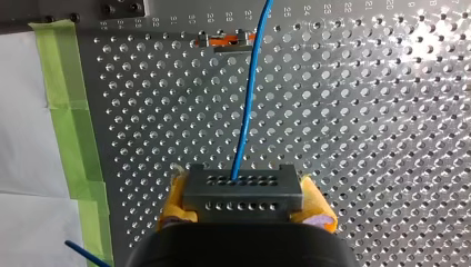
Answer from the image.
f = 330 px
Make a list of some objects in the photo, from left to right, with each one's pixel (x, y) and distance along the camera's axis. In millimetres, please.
1. white paper sheet: [30, 164], 431 mm
2. white paper sheet: [33, 229], 466 mm
3. green tape: [57, 42], 381 mm

